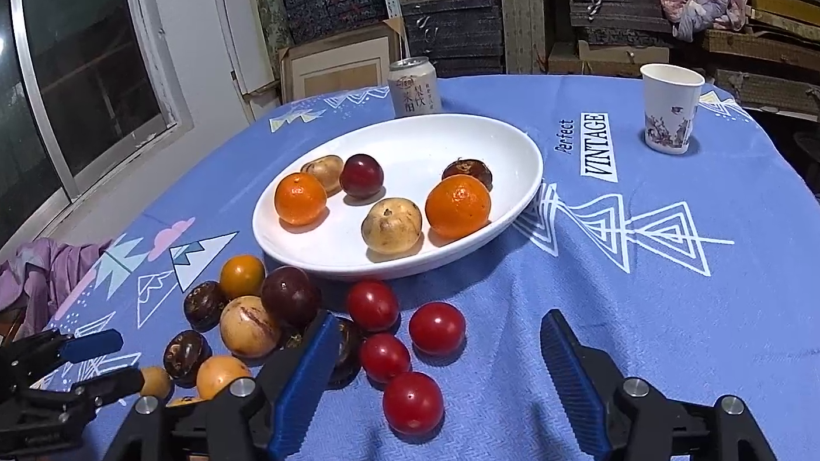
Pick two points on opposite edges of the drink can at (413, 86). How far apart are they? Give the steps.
True size ≈ 6.2 cm
Edges: (390, 90), (437, 83)
Apparent size = sqrt((437 - 390)^2 + (90 - 83)^2) = 48 px
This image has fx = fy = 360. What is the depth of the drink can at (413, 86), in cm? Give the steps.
Depth = focal length * true size / apparent size = 360 * 6.2 / 48 = 46.5 cm
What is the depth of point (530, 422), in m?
0.15
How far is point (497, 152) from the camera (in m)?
0.34
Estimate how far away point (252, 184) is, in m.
0.43
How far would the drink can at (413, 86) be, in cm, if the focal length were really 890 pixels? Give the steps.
Depth = focal length * true size / apparent size = 890 * 6.2 / 48 = 115.0 cm
